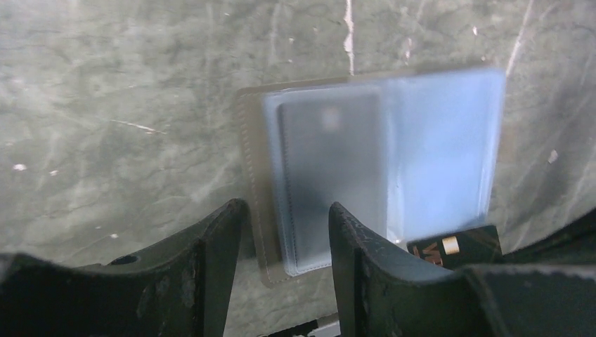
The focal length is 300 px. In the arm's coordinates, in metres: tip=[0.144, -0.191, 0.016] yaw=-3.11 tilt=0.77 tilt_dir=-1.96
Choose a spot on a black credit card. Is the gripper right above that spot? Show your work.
Black credit card: at (466, 247)
Going straight down, the gripper lands at: (277, 199)
Offset right in the image ≈ 0.119 m
Offset up in the image ≈ -0.039 m
Image right, in the arm's axes = (cos(yaw), sin(yaw)) = (cos(-3.11), sin(-3.11)) = (-1.000, -0.032)
Image up, in the arm's axes = (-sin(yaw), cos(yaw)) = (0.032, -1.000)
Move = offset right × image right + offset up × image up = 0.119 × (-1.000, -0.032) + (-0.039) × (0.032, -1.000) = (-0.120, 0.035) m
Target = tip + move = (0.144, -0.191) + (-0.120, 0.035) = (0.024, -0.156) m
Distance to move = √((-0.120)² + 0.035²) = 0.125 m
Lined up (within 0.02 m)? 0.125 ≥ 0.02, so no
